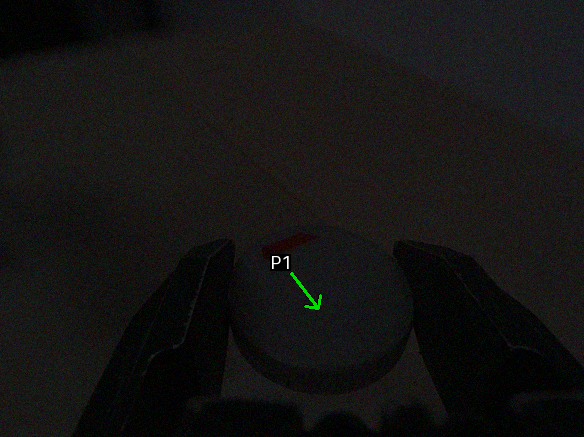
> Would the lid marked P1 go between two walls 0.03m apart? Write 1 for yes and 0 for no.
0
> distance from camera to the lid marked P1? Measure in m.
0.081m
